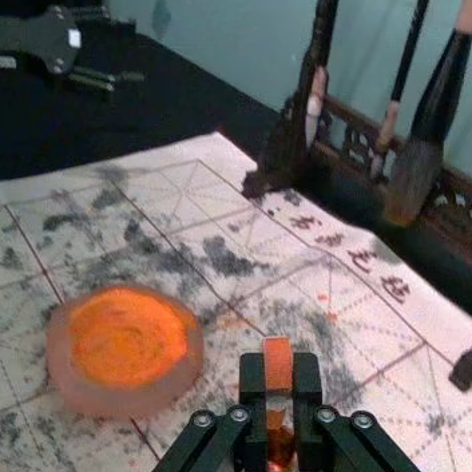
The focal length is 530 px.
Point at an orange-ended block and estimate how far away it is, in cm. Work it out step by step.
Position in the image: (276, 346)
Edge pixels: (278, 337), (278, 391)
Size in pixels = 391 - 337 = 54 px
Physical size ≈ 1.5 cm
Distance = focal length · physical size / size in pixels = 530 · 1.5 / 54 = 14.7 cm
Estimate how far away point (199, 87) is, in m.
0.737
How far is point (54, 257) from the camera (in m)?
0.402
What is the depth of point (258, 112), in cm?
67.8
